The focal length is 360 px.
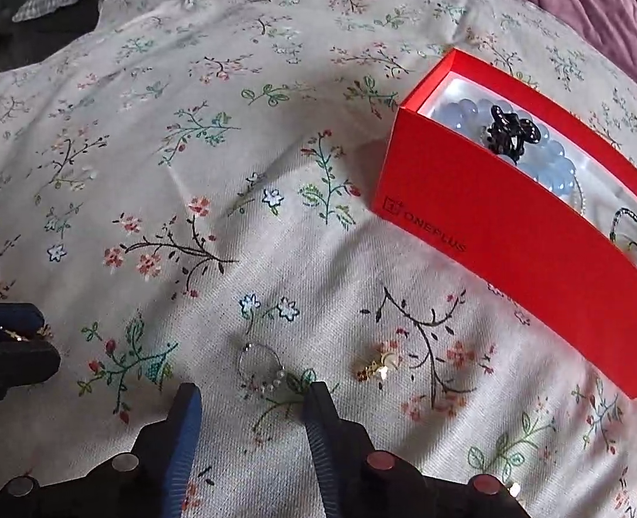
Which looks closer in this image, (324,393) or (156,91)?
(324,393)

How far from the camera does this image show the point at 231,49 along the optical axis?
24.6 cm

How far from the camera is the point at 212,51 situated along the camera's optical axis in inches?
9.62

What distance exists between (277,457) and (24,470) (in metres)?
0.10

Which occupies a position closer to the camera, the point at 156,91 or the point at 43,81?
the point at 156,91

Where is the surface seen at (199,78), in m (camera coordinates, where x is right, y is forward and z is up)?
(-0.076, 0.218, 0.127)

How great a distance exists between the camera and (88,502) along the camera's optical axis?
4.9cm

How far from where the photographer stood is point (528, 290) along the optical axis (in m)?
0.14

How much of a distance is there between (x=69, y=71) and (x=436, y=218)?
364mm

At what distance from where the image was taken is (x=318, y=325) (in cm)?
13.4

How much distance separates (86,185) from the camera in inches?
6.23

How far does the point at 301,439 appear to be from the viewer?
0.365 feet

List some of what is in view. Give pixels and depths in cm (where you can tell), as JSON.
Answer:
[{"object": "gold pearl earring", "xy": [378, 363], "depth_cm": 12.8}, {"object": "silver pearl ring", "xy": [261, 367]}, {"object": "red box", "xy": [525, 251], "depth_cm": 12.9}]

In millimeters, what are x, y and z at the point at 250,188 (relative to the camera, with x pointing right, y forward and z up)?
(-30, 162, 32)

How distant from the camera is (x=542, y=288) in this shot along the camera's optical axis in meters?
0.13

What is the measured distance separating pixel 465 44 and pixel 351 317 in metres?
0.29

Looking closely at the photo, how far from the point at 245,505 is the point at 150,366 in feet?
0.20

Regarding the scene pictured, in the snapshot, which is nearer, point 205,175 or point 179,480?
point 179,480
